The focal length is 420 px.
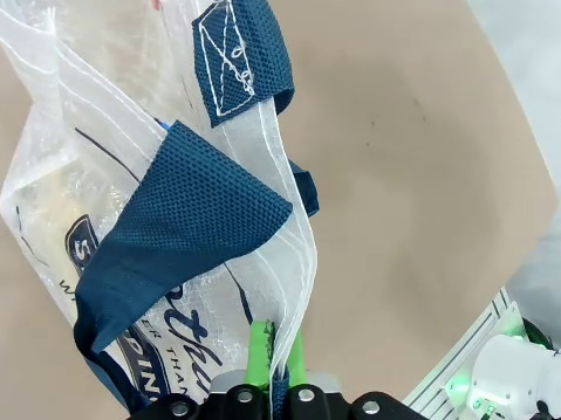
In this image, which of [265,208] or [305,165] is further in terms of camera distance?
[305,165]

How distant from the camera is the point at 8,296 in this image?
312 millimetres

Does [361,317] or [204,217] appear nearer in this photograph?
[204,217]

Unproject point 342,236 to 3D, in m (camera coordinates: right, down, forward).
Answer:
(0.067, 0.029, 0.448)

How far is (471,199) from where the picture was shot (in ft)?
1.766

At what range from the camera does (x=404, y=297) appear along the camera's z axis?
0.475 meters

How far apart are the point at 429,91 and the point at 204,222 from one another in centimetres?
48.5

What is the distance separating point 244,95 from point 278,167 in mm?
25

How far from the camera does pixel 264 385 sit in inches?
4.40

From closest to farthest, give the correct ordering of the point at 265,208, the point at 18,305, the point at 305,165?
the point at 265,208 → the point at 18,305 → the point at 305,165

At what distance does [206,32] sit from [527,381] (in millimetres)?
730

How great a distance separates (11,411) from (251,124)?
356mm

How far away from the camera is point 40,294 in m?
0.324

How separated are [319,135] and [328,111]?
32mm

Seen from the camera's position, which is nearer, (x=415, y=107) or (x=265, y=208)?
(x=265, y=208)

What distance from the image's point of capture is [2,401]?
11.65 inches

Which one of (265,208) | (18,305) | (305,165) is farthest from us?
(305,165)

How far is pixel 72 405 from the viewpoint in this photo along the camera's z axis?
32.2 cm

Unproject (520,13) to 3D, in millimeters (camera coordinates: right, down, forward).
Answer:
(416, -350, 602)

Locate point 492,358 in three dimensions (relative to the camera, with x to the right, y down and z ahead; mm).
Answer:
(393, 269, 679)

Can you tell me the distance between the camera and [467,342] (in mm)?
703

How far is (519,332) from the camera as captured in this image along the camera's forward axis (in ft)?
2.480

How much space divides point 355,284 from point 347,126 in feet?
0.578
